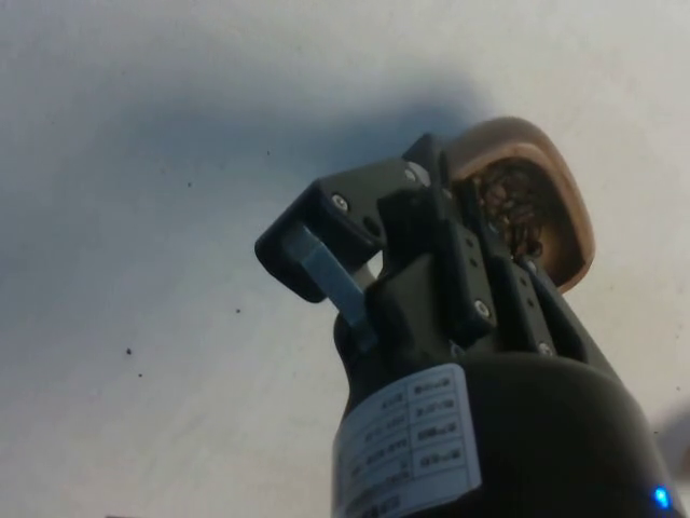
Who is nearer to the camera, the point at (69, 200) or the point at (326, 412)?
=> The point at (69, 200).
How far back from the lens is the point at (569, 142)?
=> Approximately 30.3 cm.
how much further is the point at (224, 368) than the point at (33, 221) from the cam
=> Approximately 7.1 cm.
Compute the norm of the vector from the point at (281, 169) to the point at (69, 200).
=> Approximately 9.2 cm.
How far does the point at (31, 409) lie from the point of view of this shot?
=> Approximately 36.0 cm.
I'd like the distance from the camera to the point at (281, 169).
=> Approximately 29.0 cm.
Let me check the distance from the point at (569, 142) to the point at (33, 221).
=> Approximately 24.3 cm.
need distance the point at (326, 412) to the point at (224, 368)
=> Approximately 7.2 cm.
